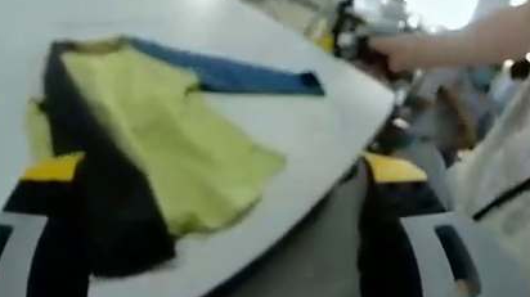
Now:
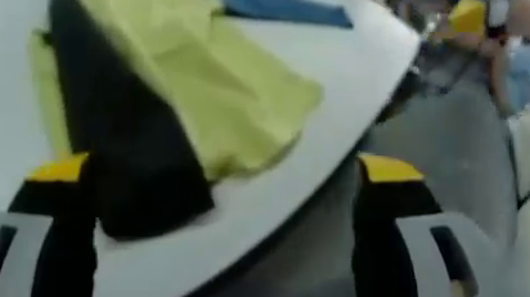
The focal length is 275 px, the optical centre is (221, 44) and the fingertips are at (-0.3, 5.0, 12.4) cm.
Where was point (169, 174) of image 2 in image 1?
[139, 225]
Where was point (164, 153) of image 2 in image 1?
[135, 208]
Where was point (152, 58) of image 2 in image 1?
[131, 131]
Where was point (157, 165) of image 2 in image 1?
[129, 217]
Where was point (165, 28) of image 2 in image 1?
[143, 104]
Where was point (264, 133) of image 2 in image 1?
[224, 198]
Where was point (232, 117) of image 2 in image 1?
[196, 183]
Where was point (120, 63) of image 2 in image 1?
[103, 134]
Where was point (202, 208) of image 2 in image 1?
[166, 256]
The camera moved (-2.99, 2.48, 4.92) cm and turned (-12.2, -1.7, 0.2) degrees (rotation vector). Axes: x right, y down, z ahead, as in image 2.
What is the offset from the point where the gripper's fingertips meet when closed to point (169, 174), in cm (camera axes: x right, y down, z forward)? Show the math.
Same point in image 1: (139, 225)
Lens distortion: too large to triangulate
Depth: about 18.4 cm
Right of the camera: about -3.8 cm
Down from the camera: about 9.6 cm
From the fingertips = (right, down, depth) - fingertips = (-3.8, 9.6, 18.4) - (-0.3, 5.0, 12.4) = (-3.5, 4.6, 6.0) cm
Between the fingers? no
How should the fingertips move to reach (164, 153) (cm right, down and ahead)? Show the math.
Same point in image 1: (135, 208)
Lens distortion: too large to triangulate
Depth: about 19.7 cm
Right of the camera: about -4.5 cm
Down from the camera: about 8.4 cm
From the fingertips = (right, down, depth) - fingertips = (-4.5, 8.4, 19.7) - (-0.3, 5.0, 12.4) = (-4.2, 3.4, 7.3) cm
Between the fingers? no
